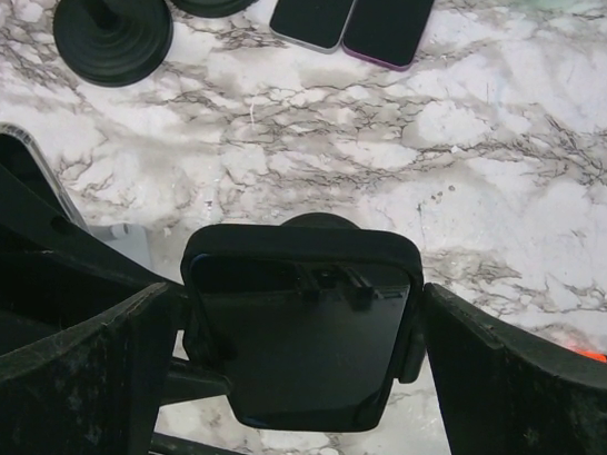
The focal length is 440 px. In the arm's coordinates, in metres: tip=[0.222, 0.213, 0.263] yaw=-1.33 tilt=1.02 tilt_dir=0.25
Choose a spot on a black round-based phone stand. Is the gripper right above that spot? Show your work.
Black round-based phone stand: pixel (111, 18)
Going straight down, the gripper lands at: (296, 296)
Gap right in the image ≈ -0.182 m
Gap up in the image ≈ 0.261 m
Image right, in the arm's axes = (cos(yaw), sin(yaw)) = (cos(-1.33), sin(-1.33)) = (0.238, -0.971)
Image up, in the arm's axes = (-sin(yaw), cos(yaw)) = (0.971, 0.238)
Move = gap right × image right + gap up × image up = -0.182 × (0.238, -0.971) + 0.261 × (0.971, 0.238) = (0.210, 0.239) m
New position = tip + move = (0.222, 0.213) + (0.210, 0.239) = (0.432, 0.452) m
Distance to move = √(0.210² + 0.239²) = 0.318 m
Lined up (within 0.02 m)? 0.318 ≥ 0.02, so no
